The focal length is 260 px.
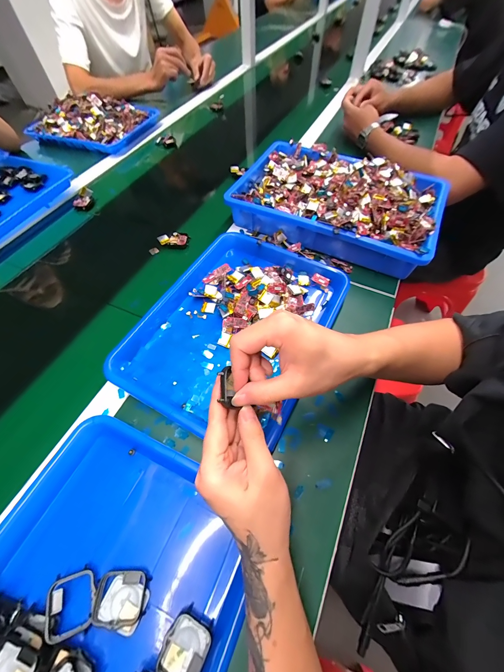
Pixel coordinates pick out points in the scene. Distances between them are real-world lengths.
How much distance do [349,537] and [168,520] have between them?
0.865 feet

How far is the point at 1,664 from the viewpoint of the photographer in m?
0.214

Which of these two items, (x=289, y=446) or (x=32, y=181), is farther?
(x=32, y=181)

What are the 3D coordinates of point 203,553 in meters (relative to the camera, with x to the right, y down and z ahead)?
(-0.051, 0.230, 0.275)

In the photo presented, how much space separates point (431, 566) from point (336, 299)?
36.5cm

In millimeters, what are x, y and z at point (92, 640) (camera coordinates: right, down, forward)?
(-144, 275, 235)

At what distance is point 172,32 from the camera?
0.989 metres

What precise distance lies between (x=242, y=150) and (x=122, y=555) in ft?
4.916

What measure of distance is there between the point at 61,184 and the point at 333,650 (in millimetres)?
1327

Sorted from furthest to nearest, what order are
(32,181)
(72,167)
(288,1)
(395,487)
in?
(288,1) → (72,167) → (32,181) → (395,487)

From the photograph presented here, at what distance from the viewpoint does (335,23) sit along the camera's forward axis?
168.7 cm

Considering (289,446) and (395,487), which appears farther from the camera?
(395,487)

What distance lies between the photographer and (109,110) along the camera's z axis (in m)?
0.745

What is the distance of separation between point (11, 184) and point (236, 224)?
53.3cm

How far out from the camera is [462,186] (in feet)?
1.682

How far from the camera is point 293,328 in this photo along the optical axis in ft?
0.701

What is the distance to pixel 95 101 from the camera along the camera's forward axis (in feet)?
2.378

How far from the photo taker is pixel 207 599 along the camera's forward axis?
0.254 m

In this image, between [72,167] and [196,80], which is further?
[196,80]

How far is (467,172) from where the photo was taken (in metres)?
0.485

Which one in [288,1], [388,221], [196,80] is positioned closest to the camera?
[388,221]

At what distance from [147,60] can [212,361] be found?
1327 mm

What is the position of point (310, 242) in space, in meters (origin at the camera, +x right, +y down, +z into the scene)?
(0.108, -0.172, 0.484)
